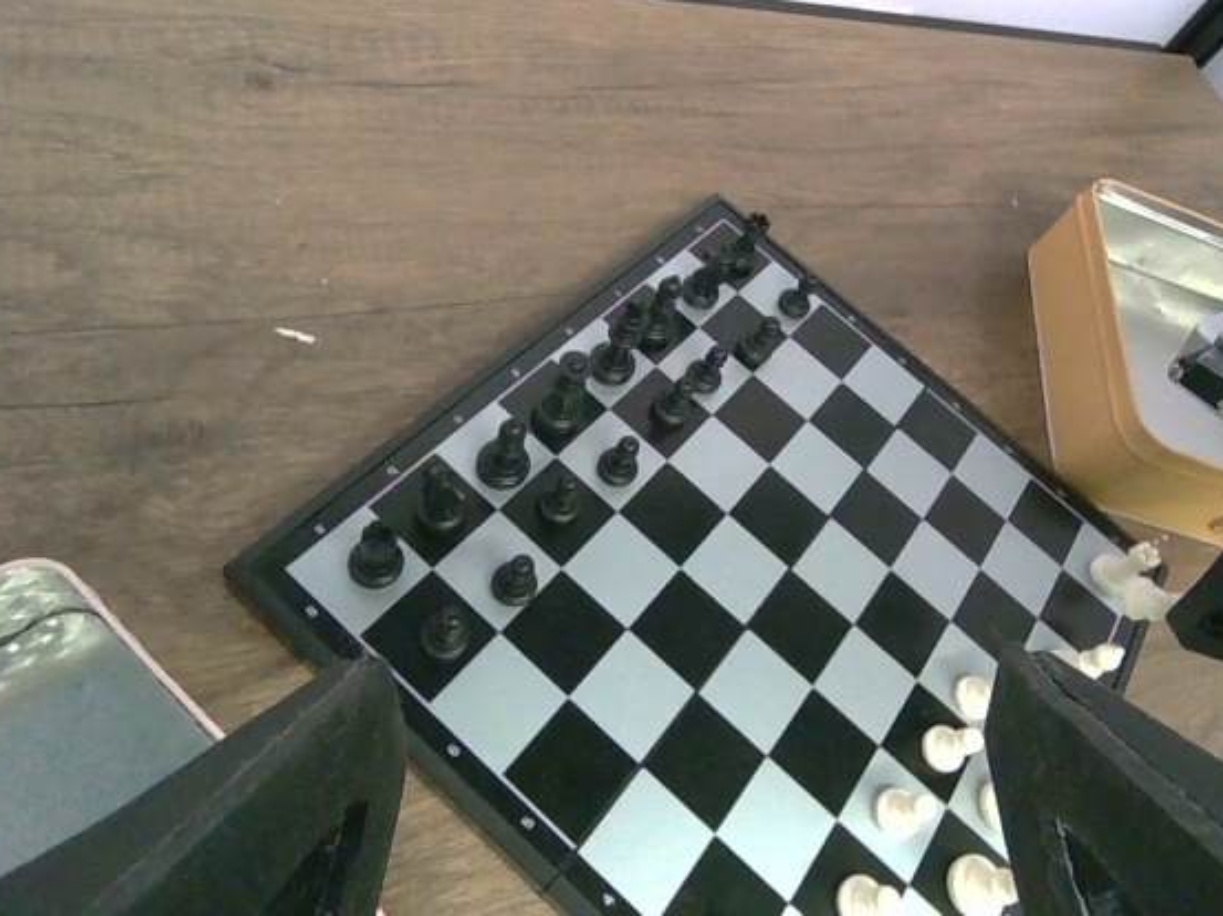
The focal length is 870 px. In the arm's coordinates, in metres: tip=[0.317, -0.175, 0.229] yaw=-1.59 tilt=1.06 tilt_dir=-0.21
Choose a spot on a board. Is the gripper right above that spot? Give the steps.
Board: pixel (675, 733)
Going straight down, the gripper lands at: (471, 882)
Offset right in the image ≈ 0.061 m
Offset up in the image ≈ 0.045 m
Image right, in the arm's axes = (cos(yaw), sin(yaw)) = (cos(-1.59), sin(-1.59)) = (-0.019, -1.000)
Image up, in the arm's axes = (-sin(yaw), cos(yaw)) = (1.000, -0.019)
Move = offset right × image right + offset up × image up = 0.061 × (-0.019, -1.000) + 0.045 × (1.000, -0.019) = (0.044, -0.062) m
Goal = tip + move = (0.317, -0.175) + (0.044, -0.062) = (0.361, -0.237) m
Distance to move = √(0.044² + (-0.062)²) = 0.076 m
Lined up (within 0.02 m)? 0.076 ≥ 0.02, so no
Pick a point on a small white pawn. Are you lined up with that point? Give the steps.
Small white pawn: pixel (985, 877)
Going straight down, the gripper lands at: (471, 882)
Offset right in the image ≈ 0.166 m
Offset up in the image ≈ 0.003 m
Image right, in the arm's axes = (cos(yaw), sin(yaw)) = (cos(-1.59), sin(-1.59)) = (-0.019, -1.000)
Image up, in the arm's axes = (-sin(yaw), cos(yaw)) = (1.000, -0.019)
Move = offset right × image right + offset up × image up = 0.166 × (-0.019, -1.000) + 0.003 × (1.000, -0.019) = (0.000, -0.166) m
Goal = tip + move = (0.317, -0.175) + (0.000, -0.166) = (0.317, -0.341) m
Distance to move = √(0.000² + (-0.166)²) = 0.166 m
Lined up (within 0.02 m)? 0.166 ≥ 0.02, so no
